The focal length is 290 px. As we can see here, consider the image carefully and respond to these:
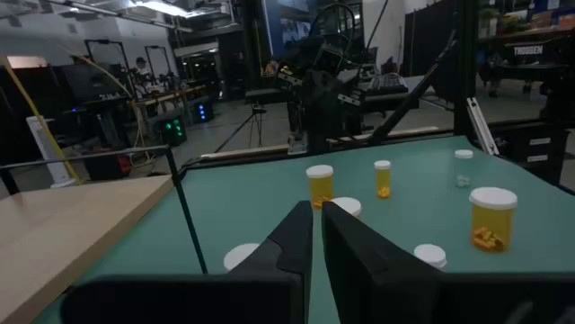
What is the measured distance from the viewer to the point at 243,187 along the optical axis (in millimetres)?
637

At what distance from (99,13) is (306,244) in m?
5.857

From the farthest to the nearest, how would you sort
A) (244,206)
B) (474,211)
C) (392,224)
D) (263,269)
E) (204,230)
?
(244,206) → (204,230) → (392,224) → (474,211) → (263,269)

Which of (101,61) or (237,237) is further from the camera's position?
(101,61)

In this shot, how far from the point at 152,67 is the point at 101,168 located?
197.0 centimetres

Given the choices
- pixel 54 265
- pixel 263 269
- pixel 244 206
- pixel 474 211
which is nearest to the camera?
pixel 263 269

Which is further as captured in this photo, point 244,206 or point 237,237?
point 244,206

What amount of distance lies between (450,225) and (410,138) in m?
0.410

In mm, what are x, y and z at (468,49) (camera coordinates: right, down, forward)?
(401, -259, 647)

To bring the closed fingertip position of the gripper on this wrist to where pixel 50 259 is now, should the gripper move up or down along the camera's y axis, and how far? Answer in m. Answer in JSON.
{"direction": "down", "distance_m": 0.043}

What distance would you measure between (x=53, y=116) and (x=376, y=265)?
5435 mm

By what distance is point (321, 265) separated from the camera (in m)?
0.362

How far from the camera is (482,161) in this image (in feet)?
1.868

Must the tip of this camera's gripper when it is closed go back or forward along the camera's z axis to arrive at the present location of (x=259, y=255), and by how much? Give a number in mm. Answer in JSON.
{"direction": "back", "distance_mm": 43}

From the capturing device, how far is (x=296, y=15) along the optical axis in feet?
4.670

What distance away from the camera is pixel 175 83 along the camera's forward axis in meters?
5.014

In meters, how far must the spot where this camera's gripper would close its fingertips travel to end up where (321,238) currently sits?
0.319

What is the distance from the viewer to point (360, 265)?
0.063 meters

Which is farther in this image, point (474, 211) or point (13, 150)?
point (13, 150)

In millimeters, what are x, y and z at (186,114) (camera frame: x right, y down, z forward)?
(-1935, -931, 5432)

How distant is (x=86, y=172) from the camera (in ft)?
13.432

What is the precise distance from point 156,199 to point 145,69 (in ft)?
17.509

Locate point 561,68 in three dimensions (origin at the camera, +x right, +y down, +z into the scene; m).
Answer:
(0.630, -0.222, 0.671)

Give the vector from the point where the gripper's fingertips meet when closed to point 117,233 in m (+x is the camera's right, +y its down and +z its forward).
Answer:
(-0.144, 0.034, 0.114)

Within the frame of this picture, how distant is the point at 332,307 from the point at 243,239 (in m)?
0.189

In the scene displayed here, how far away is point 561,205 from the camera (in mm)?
399

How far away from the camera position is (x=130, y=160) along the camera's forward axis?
4116 mm
